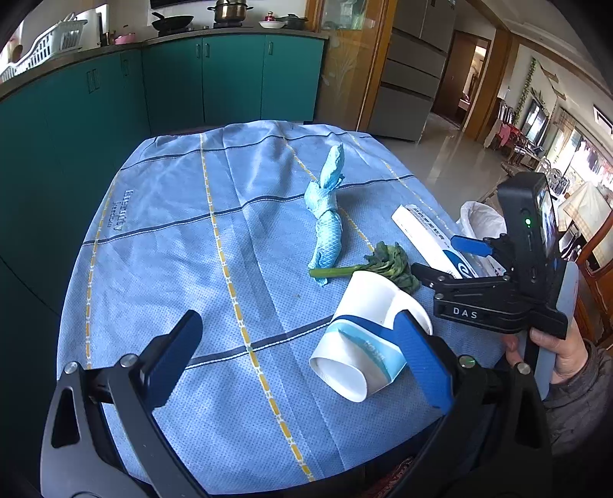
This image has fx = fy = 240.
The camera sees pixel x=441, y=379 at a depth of 63 millimetres.
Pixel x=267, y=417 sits 136 millimetres from the camera.
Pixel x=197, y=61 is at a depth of 1082 millimetres.
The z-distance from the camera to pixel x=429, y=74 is 1330 millimetres.
